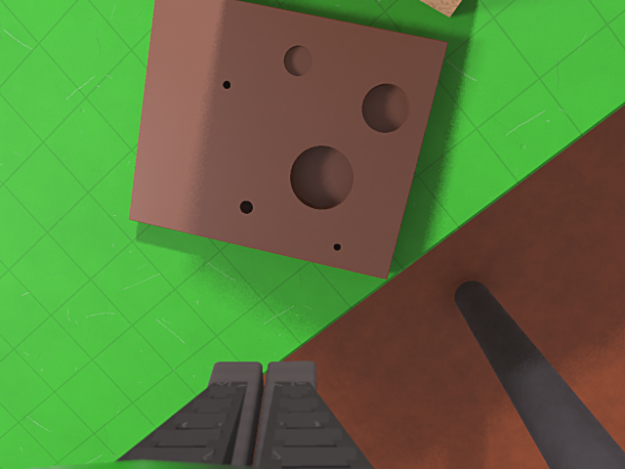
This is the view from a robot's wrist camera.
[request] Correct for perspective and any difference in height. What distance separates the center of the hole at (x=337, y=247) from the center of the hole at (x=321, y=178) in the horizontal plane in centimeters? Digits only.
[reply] 4
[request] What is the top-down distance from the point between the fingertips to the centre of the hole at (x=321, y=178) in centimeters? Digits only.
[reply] 2
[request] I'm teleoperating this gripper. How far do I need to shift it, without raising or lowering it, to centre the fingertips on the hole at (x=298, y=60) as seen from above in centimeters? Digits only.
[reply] 8
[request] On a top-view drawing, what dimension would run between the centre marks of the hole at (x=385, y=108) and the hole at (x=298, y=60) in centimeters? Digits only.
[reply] 5
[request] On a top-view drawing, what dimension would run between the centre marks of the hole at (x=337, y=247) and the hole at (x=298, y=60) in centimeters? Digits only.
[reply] 10
